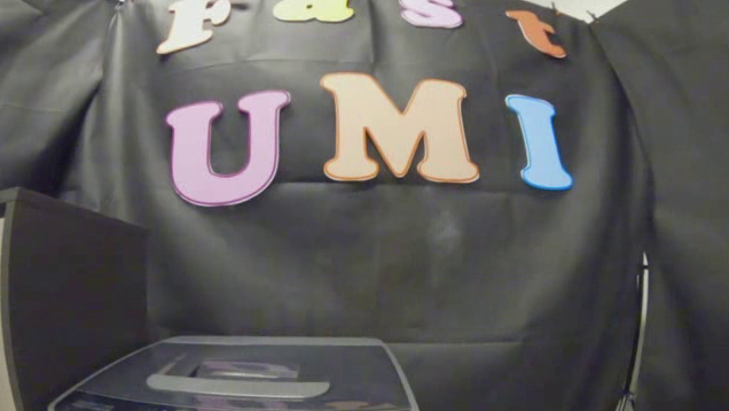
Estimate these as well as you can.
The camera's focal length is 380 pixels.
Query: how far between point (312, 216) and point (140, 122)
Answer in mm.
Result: 539
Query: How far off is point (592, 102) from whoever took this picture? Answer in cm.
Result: 97.4
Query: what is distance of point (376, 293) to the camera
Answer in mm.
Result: 739
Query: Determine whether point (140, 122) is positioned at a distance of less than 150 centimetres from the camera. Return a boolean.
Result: true
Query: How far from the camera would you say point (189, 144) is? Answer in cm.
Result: 80.6
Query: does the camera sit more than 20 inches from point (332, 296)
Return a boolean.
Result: true
